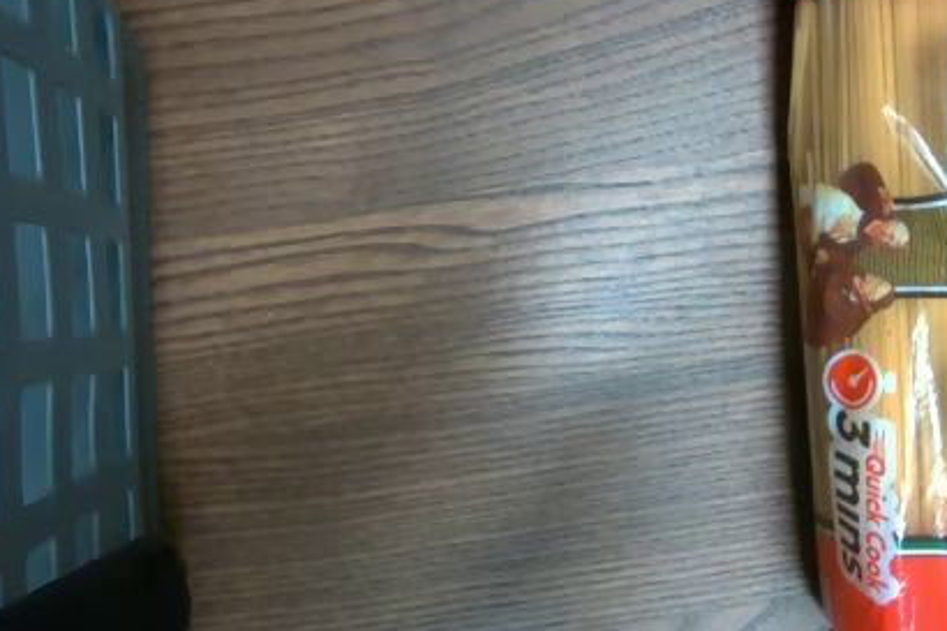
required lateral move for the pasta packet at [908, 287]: Right
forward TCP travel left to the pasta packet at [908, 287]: 133 mm
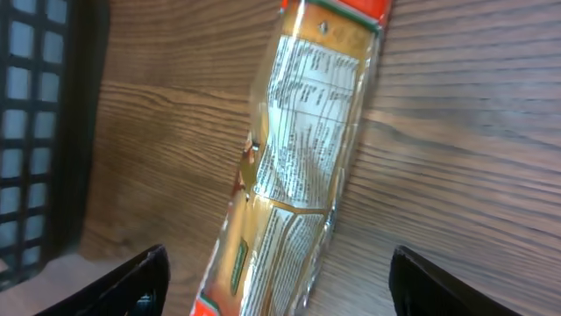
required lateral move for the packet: Right
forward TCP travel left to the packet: 61 mm
